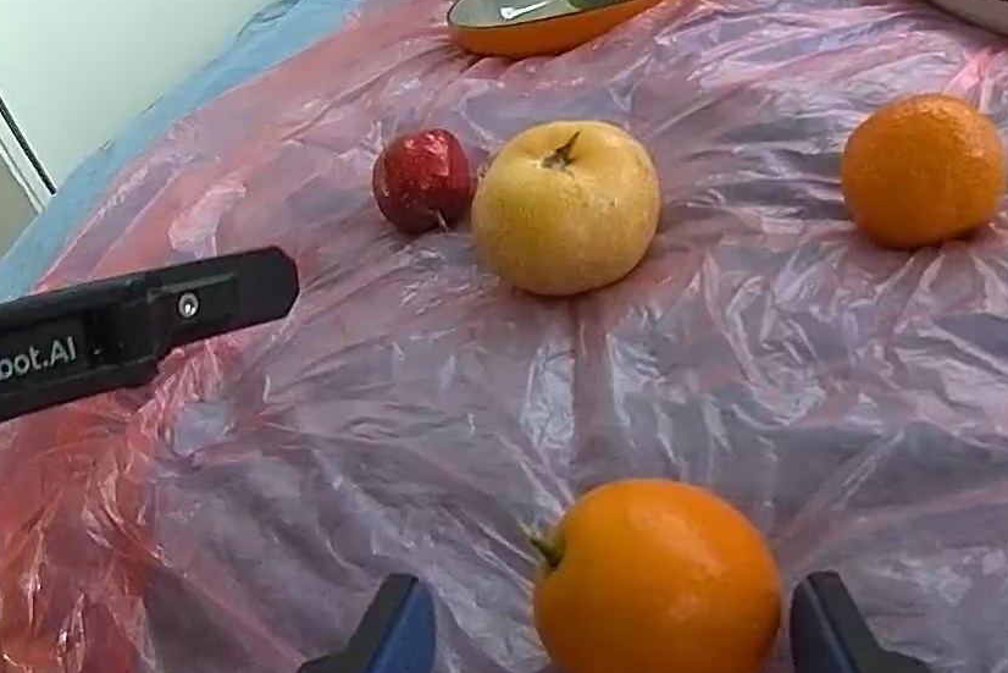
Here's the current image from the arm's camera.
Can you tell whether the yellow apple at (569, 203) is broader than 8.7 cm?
no

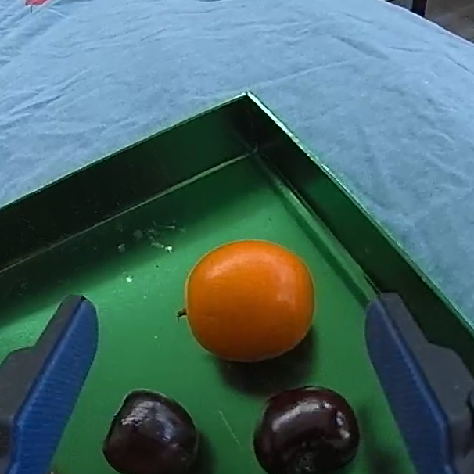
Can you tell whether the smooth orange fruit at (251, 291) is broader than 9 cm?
no

